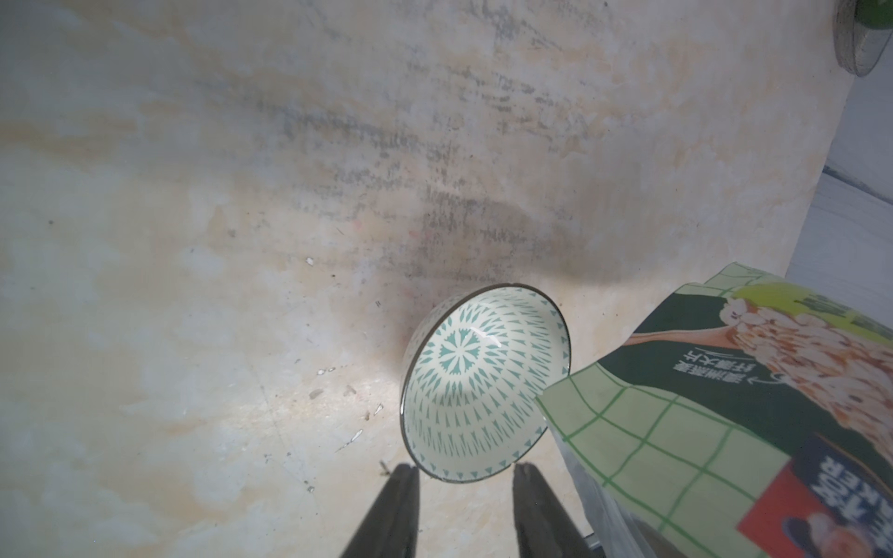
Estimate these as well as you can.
Which way must you shift to be aligned with the small white patterned ceramic bowl at (x=488, y=351): left or right?
That's right.
I need the approach-axis distance from the fingertips to the small white patterned ceramic bowl at (x=488, y=351). Answer in inches.
It's 5.0 inches.
